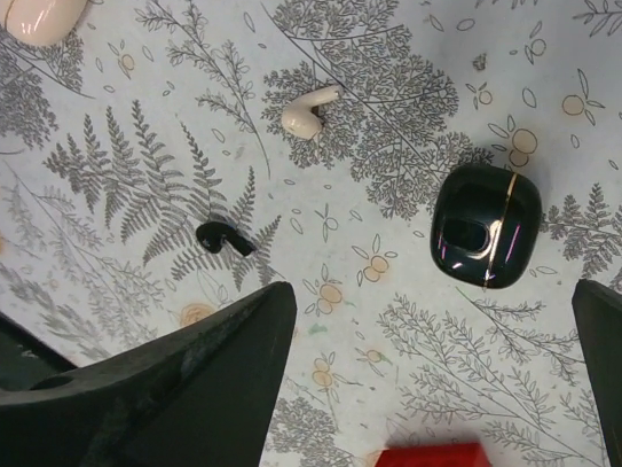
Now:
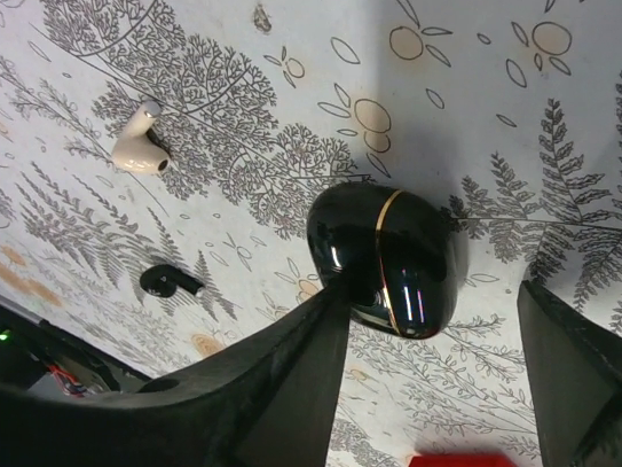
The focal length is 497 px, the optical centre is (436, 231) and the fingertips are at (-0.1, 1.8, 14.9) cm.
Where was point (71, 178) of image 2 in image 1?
[175, 124]
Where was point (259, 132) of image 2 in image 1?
[424, 131]
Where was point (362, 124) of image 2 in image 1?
[514, 144]
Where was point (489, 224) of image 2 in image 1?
[570, 230]
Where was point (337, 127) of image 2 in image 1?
[492, 142]
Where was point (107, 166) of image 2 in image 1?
[234, 123]
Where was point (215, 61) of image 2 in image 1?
[422, 75]
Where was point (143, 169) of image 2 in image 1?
[303, 131]
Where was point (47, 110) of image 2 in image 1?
[208, 64]
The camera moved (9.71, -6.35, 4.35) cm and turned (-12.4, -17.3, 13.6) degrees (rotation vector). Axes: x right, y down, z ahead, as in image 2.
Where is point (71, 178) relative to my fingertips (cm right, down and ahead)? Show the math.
Match in image 1: (175, 124)
Lens distortion: small
Without the rotation = (175, 124) rotated by (12.4, 17.3, -13.6) degrees = (307, 69)
Shift in x = 307 - 71 = 236 px
Pixels from centre = 307 - 436 = -129 px
Depth = (focal length · move right - pixels from centre · move ahead) / shift = (497 · 9.71 - (-129) · 4.35) / 236 = (4825.87 - (-561.15)) / 236 = 5387.02 / 236 = 22.8 cm
Right of the camera ≈ -17.0 cm
Down from the camera ≈ -2.5 cm
From the fingertips = (right, down, depth) - fingertips = (-17.0, -2.5, 22.8) - (-0.1, 1.8, 14.9) = (-16.9, -4.3, 7.9) cm
Is that point where the fingertips would close? no
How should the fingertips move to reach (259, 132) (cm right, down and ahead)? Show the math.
Match in image 1: (424, 131)
Lens distortion: small
Without the rotation = (424, 131) rotated by (12.4, 17.3, -13.6) degrees = (541, -6)
Shift in x = 541 - 259 = 282 px
Pixels from centre = 541 - 436 = 105 px
Depth = (focal length · move right - pixels from centre · move ahead) / shift = (497 · 9.71 - 105 · 4.35) / 282 = (4825.87 - 456.75) / 282 = 4369.12 / 282 = 15.5 cm
Right of the camera = (x - centre x) · depth / focal length = (259 - 436) · 15.5 / 497 = -5.5 cm
Down from the camera = (y - centre y) · depth / focal length = (132 - 231) · 15.5 / 497 = -3.1 cm
From the fingertips = (right, down, depth) - fingertips = (-5.5, -3.1, 15.5) - (-0.1, 1.8, 14.9) = (-5.4, -4.9, 0.6) cm
Is that point where the fingertips would close? no
